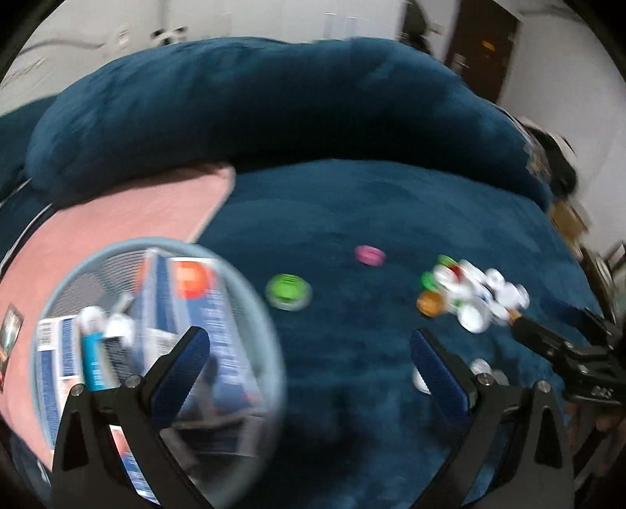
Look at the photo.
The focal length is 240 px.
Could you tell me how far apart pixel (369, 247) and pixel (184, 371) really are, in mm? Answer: Around 280 mm.
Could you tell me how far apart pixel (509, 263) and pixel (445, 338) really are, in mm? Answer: Around 265 mm.
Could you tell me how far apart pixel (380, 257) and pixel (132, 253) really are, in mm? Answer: Around 300 mm.
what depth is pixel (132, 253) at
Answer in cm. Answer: Depth: 19.7 cm.
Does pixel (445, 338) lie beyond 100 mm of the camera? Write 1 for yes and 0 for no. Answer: 1
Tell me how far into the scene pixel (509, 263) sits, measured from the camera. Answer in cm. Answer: 35.1 cm, roughly.
